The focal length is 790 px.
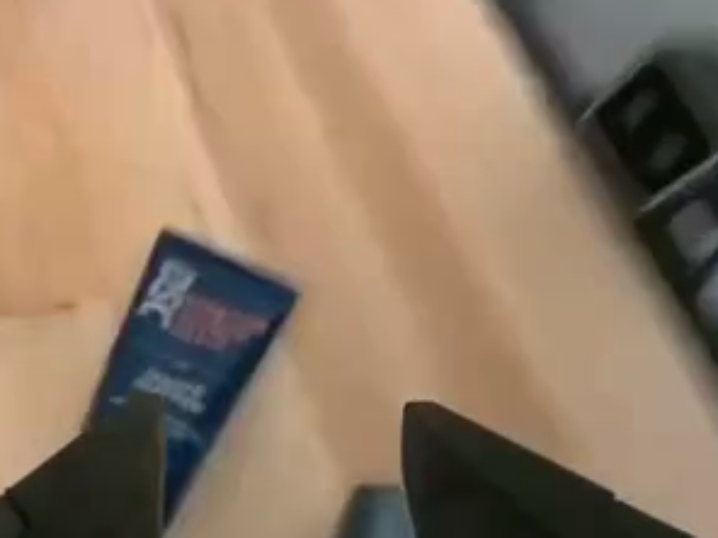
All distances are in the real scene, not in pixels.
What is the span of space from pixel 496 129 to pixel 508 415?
0.121 meters

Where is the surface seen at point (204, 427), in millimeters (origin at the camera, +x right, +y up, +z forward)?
(-42, -43, 208)

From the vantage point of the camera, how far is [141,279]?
23.2cm

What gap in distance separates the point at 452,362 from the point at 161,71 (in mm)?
144

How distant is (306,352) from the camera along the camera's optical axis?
0.251m

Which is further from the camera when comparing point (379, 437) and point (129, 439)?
point (379, 437)

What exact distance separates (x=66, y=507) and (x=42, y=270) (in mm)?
173

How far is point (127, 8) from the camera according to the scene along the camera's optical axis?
284 millimetres

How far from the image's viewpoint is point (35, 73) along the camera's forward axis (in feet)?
0.838

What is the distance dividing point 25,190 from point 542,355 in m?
0.184

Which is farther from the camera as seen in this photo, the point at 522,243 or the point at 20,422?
the point at 522,243

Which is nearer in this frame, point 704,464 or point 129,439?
point 129,439

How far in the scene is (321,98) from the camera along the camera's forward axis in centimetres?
30.2

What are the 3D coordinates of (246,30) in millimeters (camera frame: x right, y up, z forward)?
(-44, 92, 303)

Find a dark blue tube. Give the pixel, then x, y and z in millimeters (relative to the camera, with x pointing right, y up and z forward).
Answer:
[195, 342], at (-47, -21, 221)

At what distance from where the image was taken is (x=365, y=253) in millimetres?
278

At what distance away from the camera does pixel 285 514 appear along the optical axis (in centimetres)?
22.4

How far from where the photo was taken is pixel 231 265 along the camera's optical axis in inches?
9.49
